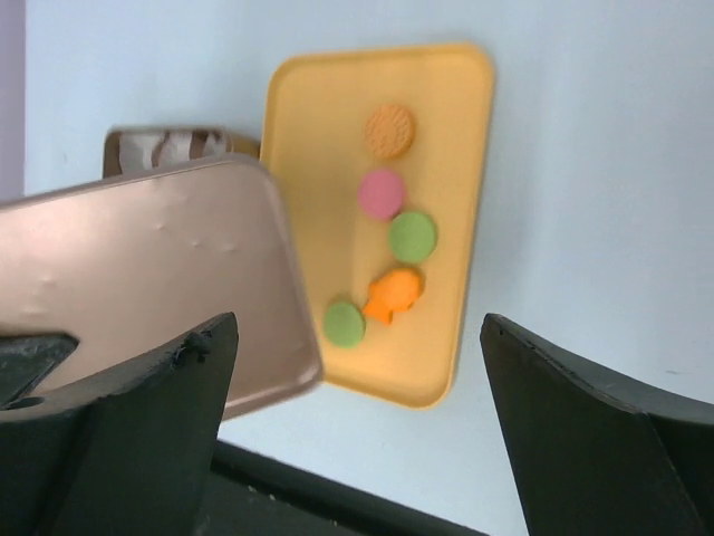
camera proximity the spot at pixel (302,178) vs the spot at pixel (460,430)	spot at pixel (460,430)
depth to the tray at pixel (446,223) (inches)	14.5
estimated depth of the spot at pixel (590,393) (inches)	3.1
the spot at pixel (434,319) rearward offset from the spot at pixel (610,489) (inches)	11.9
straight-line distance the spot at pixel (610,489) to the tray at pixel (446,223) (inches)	12.0
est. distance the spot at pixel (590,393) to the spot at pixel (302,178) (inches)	15.1
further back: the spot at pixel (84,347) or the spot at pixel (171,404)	spot at pixel (84,347)
